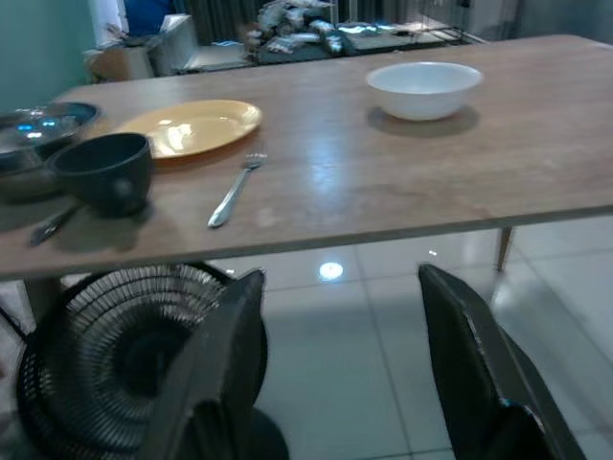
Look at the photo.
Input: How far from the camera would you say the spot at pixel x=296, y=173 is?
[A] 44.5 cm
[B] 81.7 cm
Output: A
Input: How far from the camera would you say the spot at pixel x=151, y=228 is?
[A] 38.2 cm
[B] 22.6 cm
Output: A
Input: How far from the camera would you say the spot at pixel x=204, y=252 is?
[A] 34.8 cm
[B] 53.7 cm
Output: A
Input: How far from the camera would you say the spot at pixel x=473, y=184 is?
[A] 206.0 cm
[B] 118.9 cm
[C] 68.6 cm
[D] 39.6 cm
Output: D
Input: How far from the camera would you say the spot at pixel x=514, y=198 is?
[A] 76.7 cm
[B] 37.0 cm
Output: B
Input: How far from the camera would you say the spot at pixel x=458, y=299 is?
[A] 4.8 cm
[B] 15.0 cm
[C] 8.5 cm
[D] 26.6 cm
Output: C
